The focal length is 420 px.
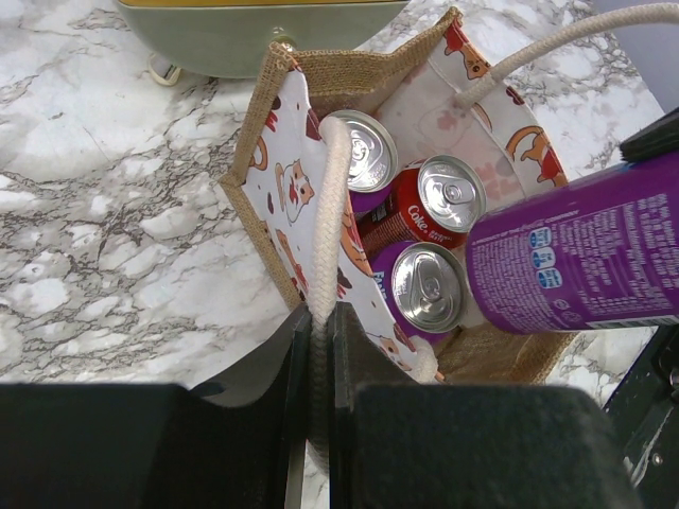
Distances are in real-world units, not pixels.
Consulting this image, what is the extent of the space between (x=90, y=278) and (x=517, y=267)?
0.26 m

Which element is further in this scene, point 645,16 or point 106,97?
point 106,97

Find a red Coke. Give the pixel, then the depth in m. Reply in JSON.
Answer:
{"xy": [450, 191], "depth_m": 0.265}

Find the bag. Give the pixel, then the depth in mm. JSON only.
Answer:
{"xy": [260, 175], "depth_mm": 275}

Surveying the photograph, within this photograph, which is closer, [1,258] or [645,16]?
[645,16]

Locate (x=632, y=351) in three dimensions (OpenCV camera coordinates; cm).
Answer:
(32.8, 10.4, 46.7)

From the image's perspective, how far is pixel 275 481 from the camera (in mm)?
67

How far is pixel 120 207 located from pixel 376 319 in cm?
20.8

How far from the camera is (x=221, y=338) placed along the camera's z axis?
0.976ft

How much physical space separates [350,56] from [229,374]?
0.18 meters

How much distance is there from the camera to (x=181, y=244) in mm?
304

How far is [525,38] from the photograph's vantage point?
543mm

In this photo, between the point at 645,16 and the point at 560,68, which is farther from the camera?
the point at 560,68

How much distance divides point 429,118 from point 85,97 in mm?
253

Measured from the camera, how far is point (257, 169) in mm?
276

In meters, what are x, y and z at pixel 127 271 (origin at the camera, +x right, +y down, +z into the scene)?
(-0.148, 0.008, 0.285)

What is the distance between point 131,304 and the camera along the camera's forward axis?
280mm

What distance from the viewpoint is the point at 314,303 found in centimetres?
13.0

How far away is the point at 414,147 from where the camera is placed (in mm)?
325
